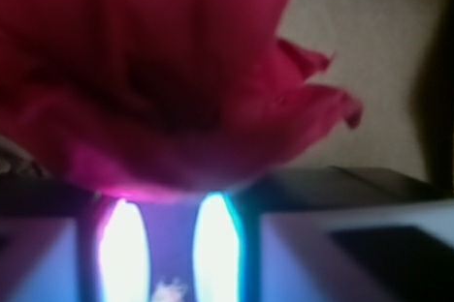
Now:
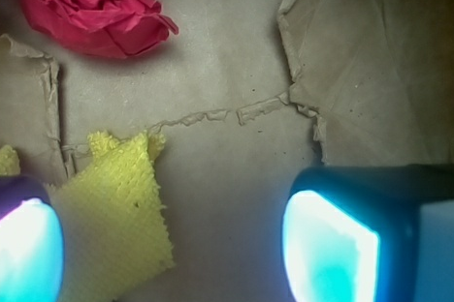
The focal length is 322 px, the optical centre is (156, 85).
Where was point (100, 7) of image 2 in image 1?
moved
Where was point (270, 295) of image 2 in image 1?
out of view
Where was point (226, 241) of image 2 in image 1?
out of view
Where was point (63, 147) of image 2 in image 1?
out of view
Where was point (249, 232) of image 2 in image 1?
out of view
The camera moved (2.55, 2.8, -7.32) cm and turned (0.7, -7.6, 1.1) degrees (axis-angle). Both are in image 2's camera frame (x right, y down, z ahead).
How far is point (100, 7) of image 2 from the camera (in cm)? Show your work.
In image 1: it moved, so can't triangulate
Depth by eye ~ 10.7 cm
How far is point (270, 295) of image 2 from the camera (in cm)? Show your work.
In image 1: out of view, so can't triangulate
Depth by eye ~ 13.4 cm
